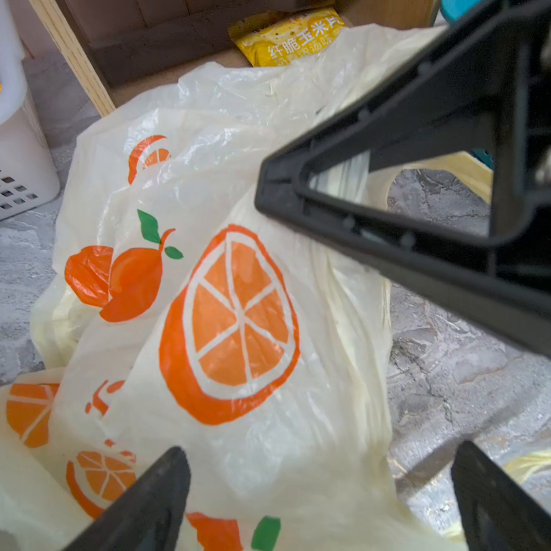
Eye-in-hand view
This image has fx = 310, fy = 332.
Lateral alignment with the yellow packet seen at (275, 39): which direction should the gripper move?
left

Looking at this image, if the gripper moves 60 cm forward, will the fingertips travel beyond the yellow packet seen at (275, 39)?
yes

